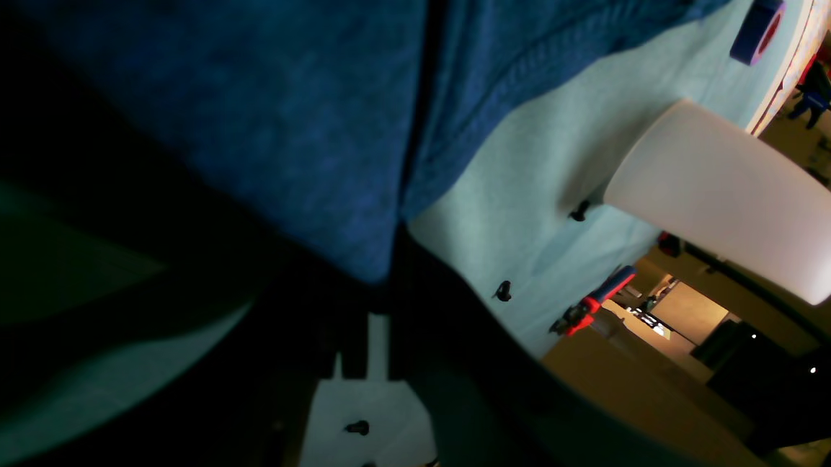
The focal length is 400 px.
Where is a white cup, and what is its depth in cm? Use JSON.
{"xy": [704, 181], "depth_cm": 24.2}
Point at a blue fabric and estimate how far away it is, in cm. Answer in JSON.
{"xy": [326, 103], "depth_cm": 7.4}
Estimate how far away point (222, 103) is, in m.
0.064
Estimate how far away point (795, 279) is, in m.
0.226
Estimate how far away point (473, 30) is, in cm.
9.1
